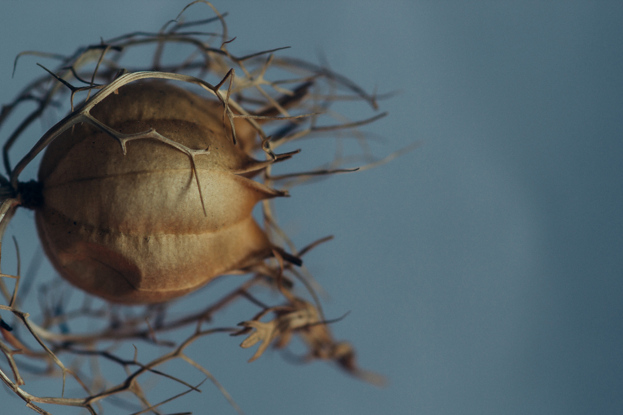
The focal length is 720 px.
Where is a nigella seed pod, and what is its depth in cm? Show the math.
Pixel: (151, 197)
Opposite edges: (39, 234), (269, 162)
Apparent size = √((269 - 39)² + (234 - 162)²) = 241 px
Actual size ≈ 2.3 cm
Depth = focal length · actual size / apparent size = 720 · 2.3 / 241 = 6.9 cm
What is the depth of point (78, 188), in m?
0.067
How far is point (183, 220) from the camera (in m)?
0.068
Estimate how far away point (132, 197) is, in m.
0.067
